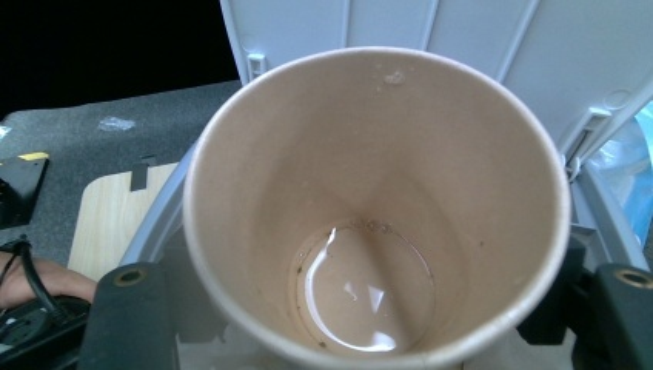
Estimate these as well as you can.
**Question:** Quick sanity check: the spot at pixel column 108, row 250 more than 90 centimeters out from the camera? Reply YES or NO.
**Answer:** NO

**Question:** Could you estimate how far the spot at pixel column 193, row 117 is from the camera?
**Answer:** ~146.5 centimeters

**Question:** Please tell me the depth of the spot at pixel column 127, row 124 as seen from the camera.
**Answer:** ~144.6 centimeters

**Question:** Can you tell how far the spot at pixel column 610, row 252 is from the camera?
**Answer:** ~12.9 centimeters

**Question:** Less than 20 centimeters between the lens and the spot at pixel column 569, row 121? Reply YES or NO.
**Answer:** YES

